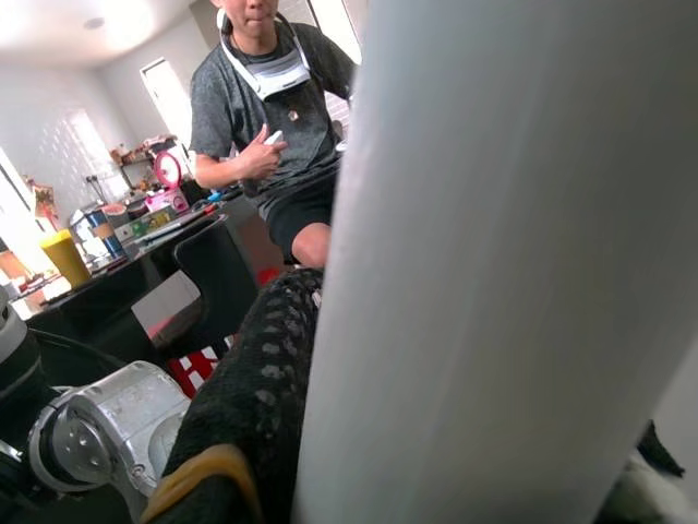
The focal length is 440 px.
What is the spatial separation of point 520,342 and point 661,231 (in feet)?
0.06

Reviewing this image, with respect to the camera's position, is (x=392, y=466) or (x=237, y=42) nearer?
(x=392, y=466)

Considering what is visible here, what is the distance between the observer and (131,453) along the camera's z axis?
0.861 ft

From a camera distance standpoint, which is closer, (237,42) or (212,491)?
(212,491)

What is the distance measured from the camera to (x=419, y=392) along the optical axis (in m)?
0.05

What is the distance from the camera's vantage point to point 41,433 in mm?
279

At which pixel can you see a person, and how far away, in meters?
(272,110), 1.061 meters

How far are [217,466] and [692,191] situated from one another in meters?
0.07

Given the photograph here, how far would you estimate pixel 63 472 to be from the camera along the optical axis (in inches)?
10.98

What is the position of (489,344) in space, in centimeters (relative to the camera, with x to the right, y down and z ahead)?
(1.6, 1.0, 5.0)

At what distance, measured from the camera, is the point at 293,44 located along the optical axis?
1.05 metres

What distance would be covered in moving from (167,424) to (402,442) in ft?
0.87

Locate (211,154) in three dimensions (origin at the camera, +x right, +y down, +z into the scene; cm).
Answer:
(-32.8, -24.6, 103.2)

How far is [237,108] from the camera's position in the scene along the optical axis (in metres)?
1.04

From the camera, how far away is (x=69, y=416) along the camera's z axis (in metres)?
0.28

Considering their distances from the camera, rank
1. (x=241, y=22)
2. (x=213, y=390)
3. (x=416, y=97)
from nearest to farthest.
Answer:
(x=416, y=97) → (x=213, y=390) → (x=241, y=22)

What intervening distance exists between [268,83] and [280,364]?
108.4 centimetres

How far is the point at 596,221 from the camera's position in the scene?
0.148 ft
